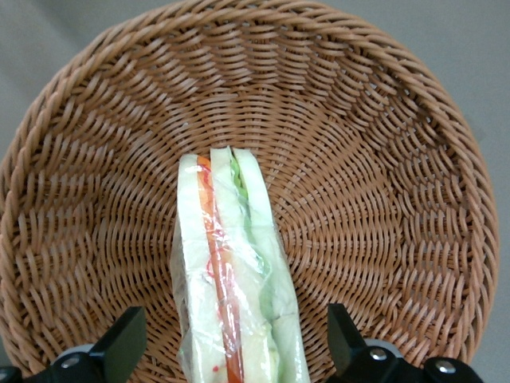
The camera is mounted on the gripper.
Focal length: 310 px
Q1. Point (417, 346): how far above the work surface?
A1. 1.6 inches.

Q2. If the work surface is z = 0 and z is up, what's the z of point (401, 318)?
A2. 1.0 inches.

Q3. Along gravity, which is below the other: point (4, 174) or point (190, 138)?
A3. Point (190, 138).

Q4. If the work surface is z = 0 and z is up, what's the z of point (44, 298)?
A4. 1.5 inches.

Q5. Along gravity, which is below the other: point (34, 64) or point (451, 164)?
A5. Point (34, 64).

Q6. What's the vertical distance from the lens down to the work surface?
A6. 9.1 inches.

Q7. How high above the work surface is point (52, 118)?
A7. 2.1 inches.

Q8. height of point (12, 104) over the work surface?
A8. 0.0 inches.

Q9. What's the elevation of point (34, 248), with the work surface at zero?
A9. 1.6 inches.

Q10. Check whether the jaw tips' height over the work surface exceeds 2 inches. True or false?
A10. True.

